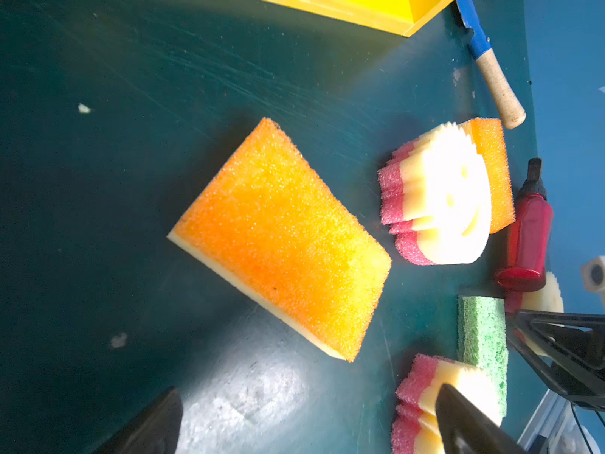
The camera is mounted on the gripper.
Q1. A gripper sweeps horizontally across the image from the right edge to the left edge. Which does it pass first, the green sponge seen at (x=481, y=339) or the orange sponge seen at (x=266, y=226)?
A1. the green sponge

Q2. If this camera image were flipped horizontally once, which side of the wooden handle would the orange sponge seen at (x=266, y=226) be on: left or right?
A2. right

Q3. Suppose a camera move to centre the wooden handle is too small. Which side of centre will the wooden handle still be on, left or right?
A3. right

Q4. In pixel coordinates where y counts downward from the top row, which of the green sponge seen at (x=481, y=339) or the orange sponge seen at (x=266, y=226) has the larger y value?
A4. the green sponge

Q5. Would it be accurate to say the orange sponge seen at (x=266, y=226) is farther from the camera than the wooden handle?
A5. no

